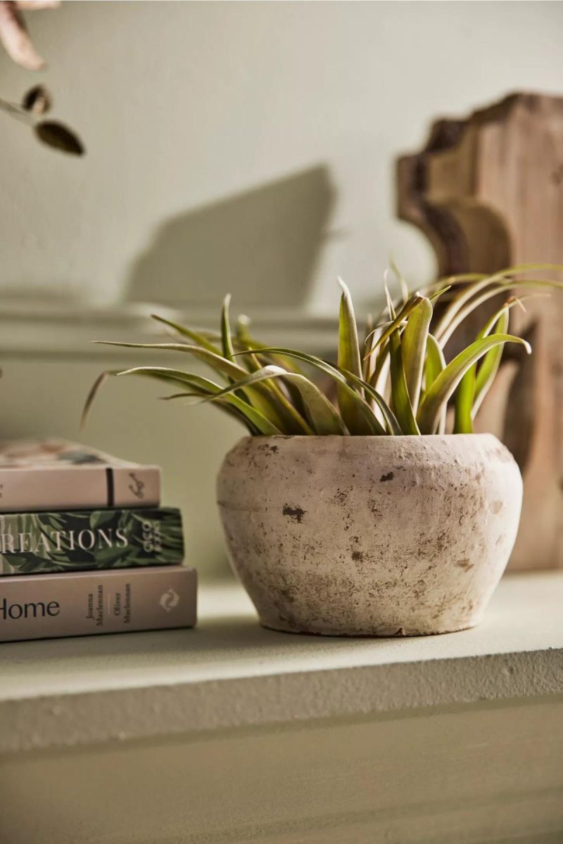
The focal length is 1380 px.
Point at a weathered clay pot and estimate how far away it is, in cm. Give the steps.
Location: (369, 530)
Edge pixels: (225, 530), (516, 530)
Span in pixels = 516 - 225 = 291 px
Physical span ~ 15.6 cm
Distance from the camera = focal length * physical span / span in pixels = 1380 * 15.6 / 291 = 74.0 cm
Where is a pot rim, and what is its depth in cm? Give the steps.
Location: (368, 436)
Edge pixels: (241, 436), (495, 436)
Span in pixels = 495 - 241 = 254 px
Physical span ~ 13.8 cm
Distance from the camera = focal length * physical span / span in pixels = 1380 * 13.8 / 254 = 75.0 cm
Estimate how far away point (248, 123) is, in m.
1.006
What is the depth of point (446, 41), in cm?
106.5
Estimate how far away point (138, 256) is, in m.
0.976
